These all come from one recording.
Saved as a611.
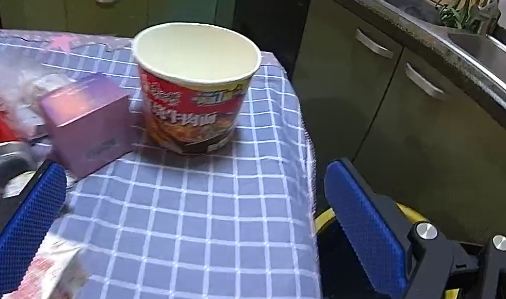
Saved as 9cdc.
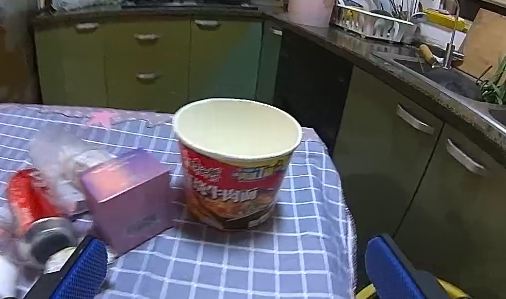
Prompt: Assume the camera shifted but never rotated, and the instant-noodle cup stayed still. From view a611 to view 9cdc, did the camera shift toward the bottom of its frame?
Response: no

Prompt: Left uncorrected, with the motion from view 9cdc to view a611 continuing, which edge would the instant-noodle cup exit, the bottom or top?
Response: top

